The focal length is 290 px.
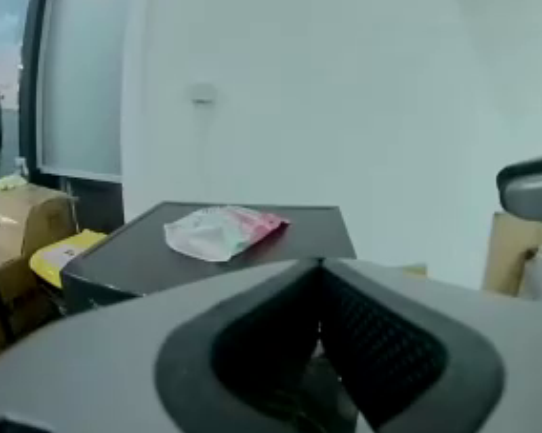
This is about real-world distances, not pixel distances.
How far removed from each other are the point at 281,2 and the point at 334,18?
240 millimetres

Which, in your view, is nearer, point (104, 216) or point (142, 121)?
point (142, 121)

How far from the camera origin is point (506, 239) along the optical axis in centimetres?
117.5

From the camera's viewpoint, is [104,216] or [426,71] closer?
[426,71]

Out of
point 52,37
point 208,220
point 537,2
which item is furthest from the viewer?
point 52,37

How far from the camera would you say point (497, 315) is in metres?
0.07

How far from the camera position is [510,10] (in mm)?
806

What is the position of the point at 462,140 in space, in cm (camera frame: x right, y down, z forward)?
(83.7, -28.8, 105.3)

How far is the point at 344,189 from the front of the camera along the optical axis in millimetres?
1189

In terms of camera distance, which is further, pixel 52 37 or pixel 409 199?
pixel 52 37

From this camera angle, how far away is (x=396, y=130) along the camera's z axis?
3.529ft

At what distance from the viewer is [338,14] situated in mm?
938

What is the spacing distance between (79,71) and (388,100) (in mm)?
1887

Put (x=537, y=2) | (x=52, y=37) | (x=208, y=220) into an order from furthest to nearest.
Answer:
(x=52, y=37)
(x=537, y=2)
(x=208, y=220)

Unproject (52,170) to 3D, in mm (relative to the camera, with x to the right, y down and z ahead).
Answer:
(-1531, -217, 1800)

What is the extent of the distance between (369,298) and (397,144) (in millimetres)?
1165

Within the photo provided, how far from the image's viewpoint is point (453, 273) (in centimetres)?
127.8

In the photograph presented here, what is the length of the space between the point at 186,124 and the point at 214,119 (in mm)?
135

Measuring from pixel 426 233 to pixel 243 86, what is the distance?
3.425 feet

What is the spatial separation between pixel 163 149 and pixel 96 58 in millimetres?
953

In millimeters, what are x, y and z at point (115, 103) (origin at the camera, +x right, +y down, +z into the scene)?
(-973, -624, 1572)

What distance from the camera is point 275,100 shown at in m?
1.10

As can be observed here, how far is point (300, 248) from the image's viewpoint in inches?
26.91
